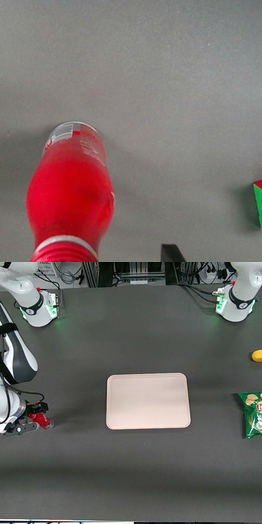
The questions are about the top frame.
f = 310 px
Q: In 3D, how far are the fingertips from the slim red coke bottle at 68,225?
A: 2.5 cm
